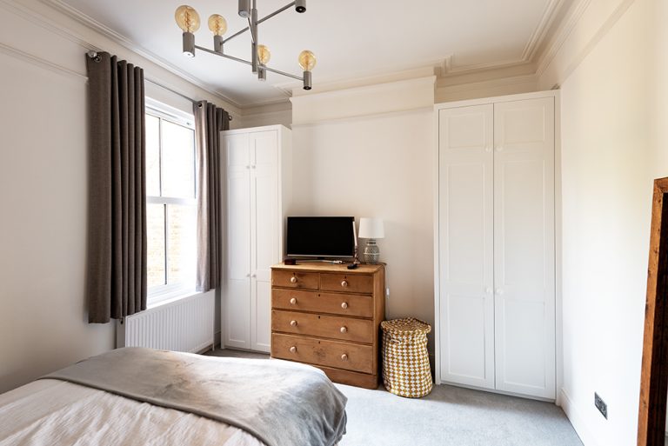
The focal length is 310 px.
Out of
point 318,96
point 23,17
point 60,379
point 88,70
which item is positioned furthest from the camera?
point 318,96

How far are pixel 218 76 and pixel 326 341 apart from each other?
2787 millimetres

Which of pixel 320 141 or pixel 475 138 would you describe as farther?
pixel 320 141

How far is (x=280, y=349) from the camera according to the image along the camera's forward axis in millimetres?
2939

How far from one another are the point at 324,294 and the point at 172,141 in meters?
2.15

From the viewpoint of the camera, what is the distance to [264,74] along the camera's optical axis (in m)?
1.62

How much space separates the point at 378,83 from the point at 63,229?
288 centimetres

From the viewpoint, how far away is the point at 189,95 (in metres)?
3.17

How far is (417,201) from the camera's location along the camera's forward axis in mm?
3111

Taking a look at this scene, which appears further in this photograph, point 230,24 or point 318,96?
point 318,96

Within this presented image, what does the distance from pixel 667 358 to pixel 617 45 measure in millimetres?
1506

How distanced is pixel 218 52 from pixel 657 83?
194 cm

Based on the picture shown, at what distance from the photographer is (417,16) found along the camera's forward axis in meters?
2.21

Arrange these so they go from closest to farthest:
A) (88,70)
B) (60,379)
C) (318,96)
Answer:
(60,379)
(88,70)
(318,96)

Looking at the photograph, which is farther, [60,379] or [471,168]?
[471,168]

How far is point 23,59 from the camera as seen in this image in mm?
1913

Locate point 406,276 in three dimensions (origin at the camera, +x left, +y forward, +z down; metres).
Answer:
(-0.73, 3.13, 0.53)

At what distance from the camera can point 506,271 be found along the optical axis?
8.27 feet

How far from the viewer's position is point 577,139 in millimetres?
2098

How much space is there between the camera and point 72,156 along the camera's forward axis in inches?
85.3

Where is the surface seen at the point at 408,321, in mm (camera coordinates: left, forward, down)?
(-698, 2922, 923)

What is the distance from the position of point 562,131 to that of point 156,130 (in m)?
3.47

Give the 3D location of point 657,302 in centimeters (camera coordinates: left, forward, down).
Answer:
(-119, 115, 29)
